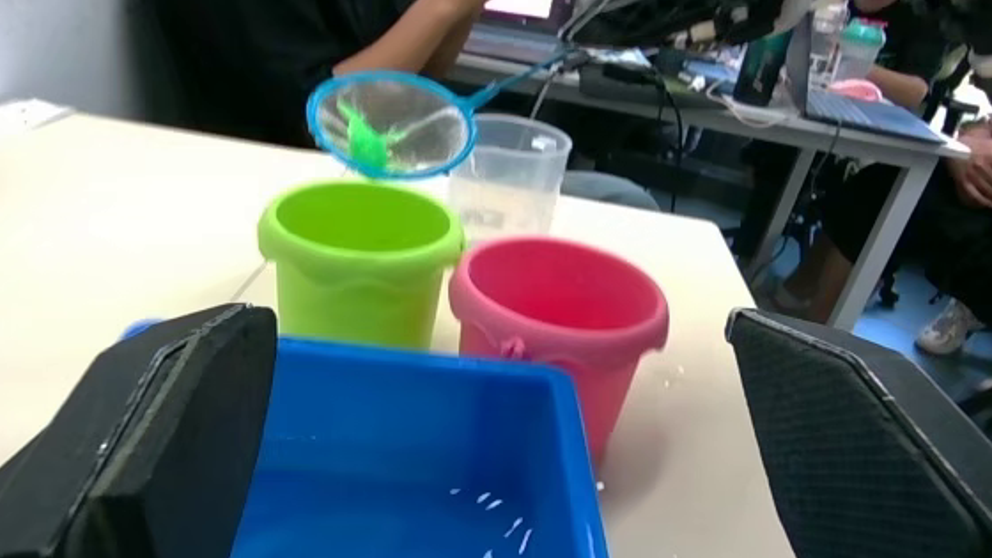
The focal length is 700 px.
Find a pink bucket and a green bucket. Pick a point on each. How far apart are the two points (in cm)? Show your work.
Pink bucket: at (550, 300), depth ~ 40.2 cm
Green bucket: at (356, 224), depth ~ 41.6 cm
Gap in the image plane ~ 12.2 cm
Depth gap = 41.6 - 40.2 = 1.4 cm
Total distance = sqrt(gap in the image plane**2 + depth gap**2) = sqrt(12.2**2 + 1.4**2) = 12.3 cm
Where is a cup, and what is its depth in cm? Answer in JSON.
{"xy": [530, 174], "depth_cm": 47.4}
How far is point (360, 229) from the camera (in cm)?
41.7
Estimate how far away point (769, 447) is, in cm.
9.0
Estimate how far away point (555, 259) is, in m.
0.39
